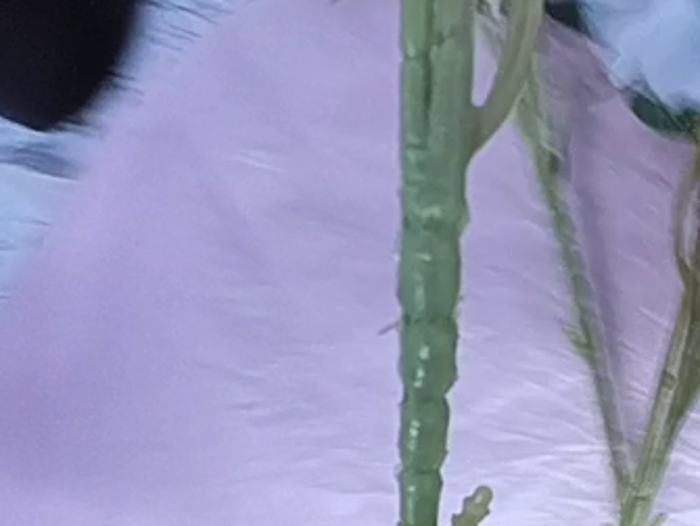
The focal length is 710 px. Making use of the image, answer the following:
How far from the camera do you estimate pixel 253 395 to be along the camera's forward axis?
0.24 meters

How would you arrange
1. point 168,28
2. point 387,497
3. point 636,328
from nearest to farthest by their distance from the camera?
point 636,328
point 387,497
point 168,28

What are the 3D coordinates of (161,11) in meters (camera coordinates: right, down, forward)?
(-0.086, -0.111, 0.297)

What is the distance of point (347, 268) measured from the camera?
0.23 m

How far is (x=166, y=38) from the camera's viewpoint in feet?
0.96

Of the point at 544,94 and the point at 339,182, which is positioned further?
the point at 339,182

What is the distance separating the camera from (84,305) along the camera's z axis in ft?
0.95

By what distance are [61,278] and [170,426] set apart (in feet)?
0.30

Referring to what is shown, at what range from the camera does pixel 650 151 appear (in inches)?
7.15

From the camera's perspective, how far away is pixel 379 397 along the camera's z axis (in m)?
0.22

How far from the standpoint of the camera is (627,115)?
18.6cm

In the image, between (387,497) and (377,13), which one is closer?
(387,497)

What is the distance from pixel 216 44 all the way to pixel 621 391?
19.4 centimetres

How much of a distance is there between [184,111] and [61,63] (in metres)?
0.07

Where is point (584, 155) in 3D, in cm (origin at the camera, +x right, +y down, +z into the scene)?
(6.6, -3.0, 19.1)

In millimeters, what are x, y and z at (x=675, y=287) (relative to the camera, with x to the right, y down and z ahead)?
(86, 7, 175)

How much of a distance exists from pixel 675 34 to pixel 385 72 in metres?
0.12

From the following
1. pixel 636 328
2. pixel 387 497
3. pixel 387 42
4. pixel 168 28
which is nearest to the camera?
pixel 636 328

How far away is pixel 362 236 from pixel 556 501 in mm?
101

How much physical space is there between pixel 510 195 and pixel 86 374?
0.19m

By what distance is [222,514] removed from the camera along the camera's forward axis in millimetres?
242

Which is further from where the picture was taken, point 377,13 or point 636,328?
point 377,13

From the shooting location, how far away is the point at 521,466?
0.19m
